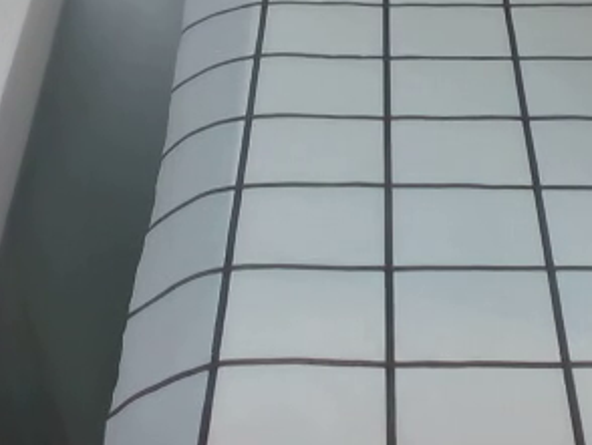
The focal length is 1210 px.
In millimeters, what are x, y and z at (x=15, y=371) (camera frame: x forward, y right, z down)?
(728, -163, 87)

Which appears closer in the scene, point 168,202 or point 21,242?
point 168,202

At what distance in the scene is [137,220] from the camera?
2.409 ft

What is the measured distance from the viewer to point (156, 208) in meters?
0.43

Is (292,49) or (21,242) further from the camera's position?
(21,242)

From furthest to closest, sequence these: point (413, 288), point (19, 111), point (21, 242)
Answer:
point (21, 242) > point (19, 111) > point (413, 288)

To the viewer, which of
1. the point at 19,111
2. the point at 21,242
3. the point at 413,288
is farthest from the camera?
the point at 21,242

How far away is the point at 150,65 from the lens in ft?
2.20

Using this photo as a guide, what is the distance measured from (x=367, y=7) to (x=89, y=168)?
24.8 centimetres

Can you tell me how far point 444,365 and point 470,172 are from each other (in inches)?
3.74

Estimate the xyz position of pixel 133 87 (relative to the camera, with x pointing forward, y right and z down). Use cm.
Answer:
(67.9, -8.8, -7.4)

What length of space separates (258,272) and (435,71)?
0.436ft

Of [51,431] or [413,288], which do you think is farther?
[51,431]

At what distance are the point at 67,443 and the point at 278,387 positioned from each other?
1.594ft

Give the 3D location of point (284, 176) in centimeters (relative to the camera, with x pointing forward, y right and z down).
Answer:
(43.3, -0.4, -1.6)

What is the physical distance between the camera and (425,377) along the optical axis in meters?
0.35

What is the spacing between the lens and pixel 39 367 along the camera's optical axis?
0.77 m

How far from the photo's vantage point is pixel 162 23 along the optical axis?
0.65 m

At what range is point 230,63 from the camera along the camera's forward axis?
1.620 ft

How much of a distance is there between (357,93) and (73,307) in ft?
1.17

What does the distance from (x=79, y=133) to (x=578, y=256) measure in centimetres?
38.0

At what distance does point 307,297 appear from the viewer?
38.5cm

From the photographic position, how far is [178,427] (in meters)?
0.35
